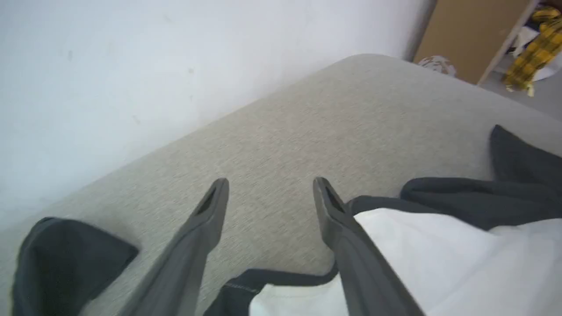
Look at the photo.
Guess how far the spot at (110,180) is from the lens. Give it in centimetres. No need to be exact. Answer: Somewhere near 28 cm.
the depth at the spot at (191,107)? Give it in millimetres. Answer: The camera is 429 mm from the spot at (191,107).
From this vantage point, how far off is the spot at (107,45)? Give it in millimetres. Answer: That's 294 mm.
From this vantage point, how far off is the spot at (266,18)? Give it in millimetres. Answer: 410 mm.
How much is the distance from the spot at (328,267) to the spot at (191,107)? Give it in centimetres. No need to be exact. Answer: Best guess: 38 cm.
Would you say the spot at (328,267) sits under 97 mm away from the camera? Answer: No
